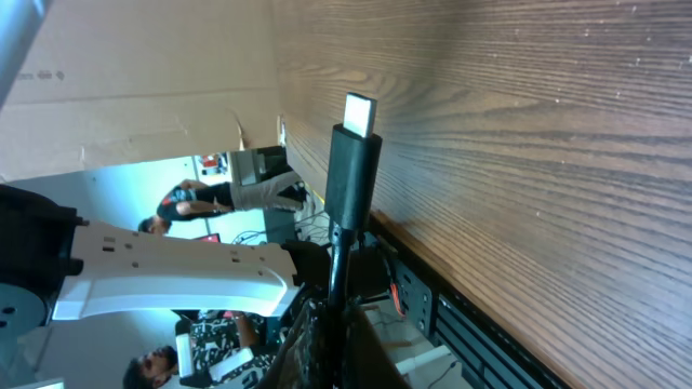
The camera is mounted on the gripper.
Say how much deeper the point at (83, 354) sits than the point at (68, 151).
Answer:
2402 mm
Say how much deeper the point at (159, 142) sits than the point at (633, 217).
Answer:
629 mm
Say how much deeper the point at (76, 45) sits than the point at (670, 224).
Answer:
511 mm
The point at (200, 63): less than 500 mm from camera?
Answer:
no
